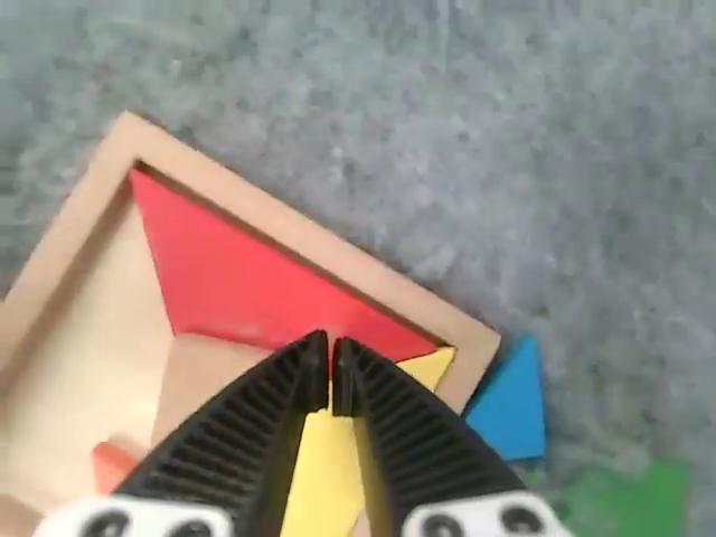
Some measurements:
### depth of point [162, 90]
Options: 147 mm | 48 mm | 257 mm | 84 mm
147 mm

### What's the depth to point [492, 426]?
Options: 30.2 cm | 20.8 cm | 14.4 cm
14.4 cm

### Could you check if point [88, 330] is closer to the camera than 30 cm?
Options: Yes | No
Yes

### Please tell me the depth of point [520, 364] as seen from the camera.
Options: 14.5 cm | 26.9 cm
14.5 cm

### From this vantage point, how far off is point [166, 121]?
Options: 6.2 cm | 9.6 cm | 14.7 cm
14.7 cm

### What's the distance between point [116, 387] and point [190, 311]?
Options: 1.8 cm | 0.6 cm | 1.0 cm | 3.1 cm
3.1 cm

